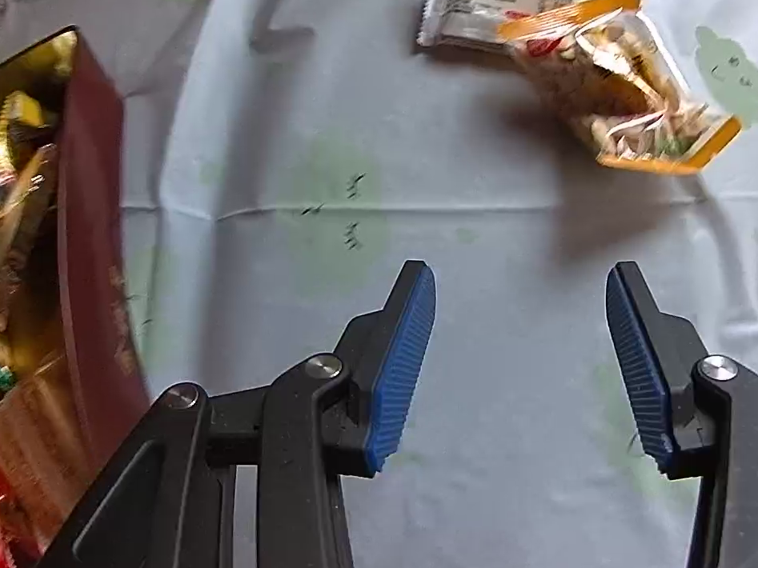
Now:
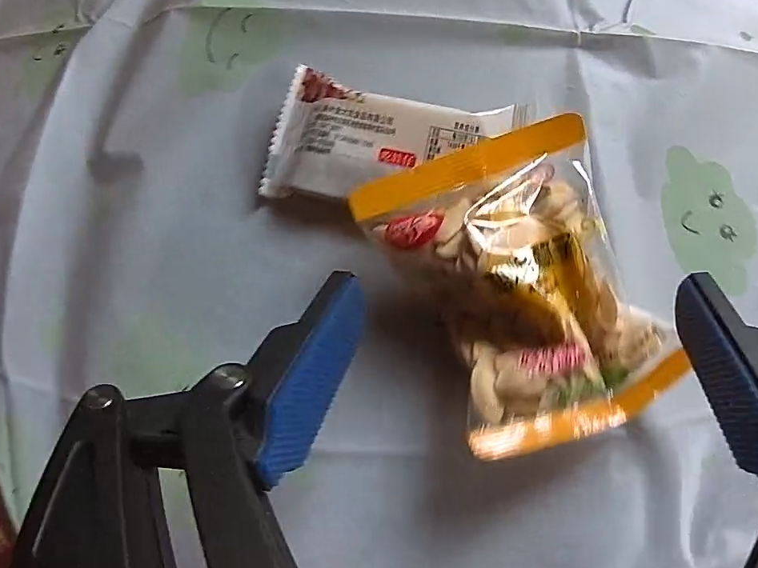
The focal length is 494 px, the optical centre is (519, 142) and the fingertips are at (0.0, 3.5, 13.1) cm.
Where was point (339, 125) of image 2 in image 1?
out of view
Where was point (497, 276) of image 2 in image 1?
[601, 67]
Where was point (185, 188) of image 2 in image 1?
[353, 44]
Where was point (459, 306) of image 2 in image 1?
[573, 104]
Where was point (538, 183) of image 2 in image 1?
[617, 25]
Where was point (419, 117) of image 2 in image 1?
out of view
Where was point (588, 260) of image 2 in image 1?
[656, 71]
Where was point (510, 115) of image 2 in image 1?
out of view
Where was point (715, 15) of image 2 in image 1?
out of view
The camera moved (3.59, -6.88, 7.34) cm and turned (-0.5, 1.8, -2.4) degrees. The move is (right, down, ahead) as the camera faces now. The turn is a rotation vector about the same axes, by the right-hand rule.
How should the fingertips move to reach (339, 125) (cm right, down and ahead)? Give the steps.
Match in image 1: out of view, so can't triangulate
Depth ≈ 16.1 cm
Right of the camera ≈ -6.2 cm
Down from the camera ≈ -0.6 cm
From the fingertips = (right, down, depth) − fingertips = (-6.2, -0.6, 16.1) − (0.0, 3.5, 13.1) = (-6.2, -4.1, 3.0) cm
If I closed now, would that point be between the fingertips? no
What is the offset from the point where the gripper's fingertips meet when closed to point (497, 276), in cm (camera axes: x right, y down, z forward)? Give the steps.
Match in image 1: (601, 67)
Lens distortion: small
Without the rotation = (601, 67) rotated by (0.5, -1.8, 2.4) degrees = (588, 66)
Shift in y = 66 − 276 = -210 px
Pixels from centre = 66 − 142 = -76 px
Depth = (focal length × move down − pixels from centre × move ahead) ÷ shift = (494 × (-6.88) − (-76) × 7.34) ÷ (-210) = (-3398.72 − (-557.84)) ÷ (-210) = -2840.88 ÷ (-210) = 13.5 cm
Right of the camera = (x − centre x) × depth ÷ focal length = (497 − 519) × 13.5 ÷ 494 = -0.6 cm
Down from the camera = (y − centre y) × depth ÷ focal length = (276 − 142) × 13.5 ÷ 494 = 3.7 cm
From the fingertips = (right, down, depth) − fingertips = (-0.6, 3.7, 13.5) − (0.0, 3.5, 13.1) = (-0.6, 0.2, 0.4) cm
If I closed now, would that point be between the fingertips? yes
